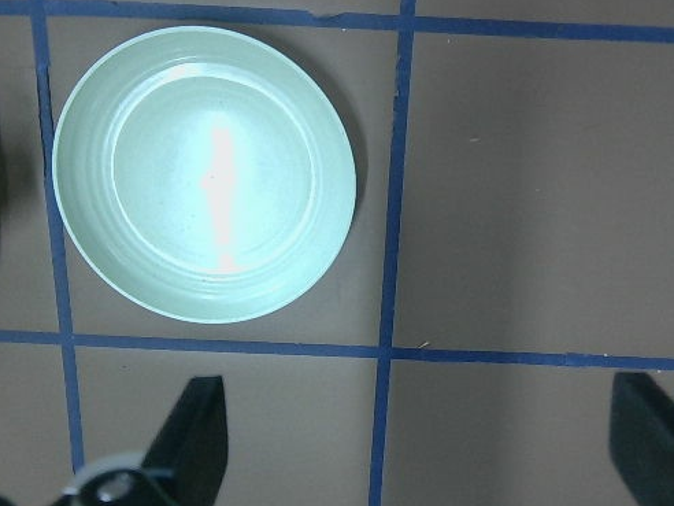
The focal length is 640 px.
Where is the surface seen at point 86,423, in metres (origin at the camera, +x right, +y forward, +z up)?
(-0.197, 0.521, -0.134)

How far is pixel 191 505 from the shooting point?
0.12 meters

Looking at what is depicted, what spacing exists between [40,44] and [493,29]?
297 mm

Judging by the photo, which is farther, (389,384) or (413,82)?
(389,384)

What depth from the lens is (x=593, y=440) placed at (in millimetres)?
504

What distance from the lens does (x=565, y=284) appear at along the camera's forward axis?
46.2 centimetres

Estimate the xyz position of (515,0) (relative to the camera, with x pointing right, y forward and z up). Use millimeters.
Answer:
(115, 401, 162)

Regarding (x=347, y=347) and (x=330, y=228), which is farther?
(x=347, y=347)

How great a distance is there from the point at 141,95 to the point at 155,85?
0.01 m

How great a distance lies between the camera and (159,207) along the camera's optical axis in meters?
0.45

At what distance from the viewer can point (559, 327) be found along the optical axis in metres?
0.47

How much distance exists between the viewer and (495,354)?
483 millimetres

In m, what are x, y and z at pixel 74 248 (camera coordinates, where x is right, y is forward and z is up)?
(-0.188, 0.472, 0.003)

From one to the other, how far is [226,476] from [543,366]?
0.878 feet

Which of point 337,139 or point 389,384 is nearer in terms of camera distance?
point 337,139

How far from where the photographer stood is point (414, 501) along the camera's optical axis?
53.0cm

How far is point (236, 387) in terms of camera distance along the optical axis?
1.650 ft

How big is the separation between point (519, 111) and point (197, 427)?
0.36m

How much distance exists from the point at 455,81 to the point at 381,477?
0.32 meters

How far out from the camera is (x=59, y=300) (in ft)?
1.60

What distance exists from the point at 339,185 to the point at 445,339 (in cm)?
14.5
